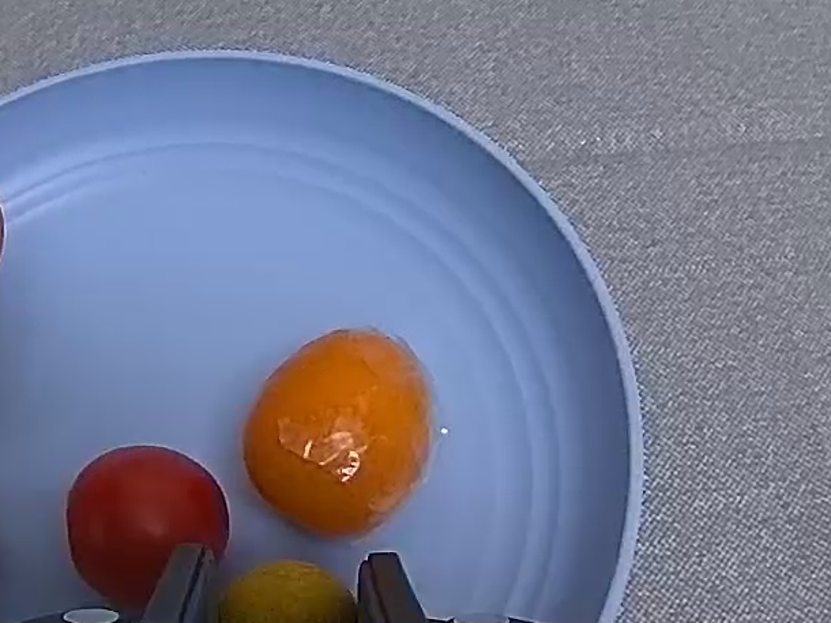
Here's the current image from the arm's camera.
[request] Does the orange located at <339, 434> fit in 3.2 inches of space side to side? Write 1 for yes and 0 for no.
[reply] 1
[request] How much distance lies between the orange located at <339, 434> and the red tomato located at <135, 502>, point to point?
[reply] ~0.041 meters
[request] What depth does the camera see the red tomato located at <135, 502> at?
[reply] It's 0.192 meters away.
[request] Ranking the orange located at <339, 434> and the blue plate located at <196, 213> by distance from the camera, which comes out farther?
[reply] The blue plate.
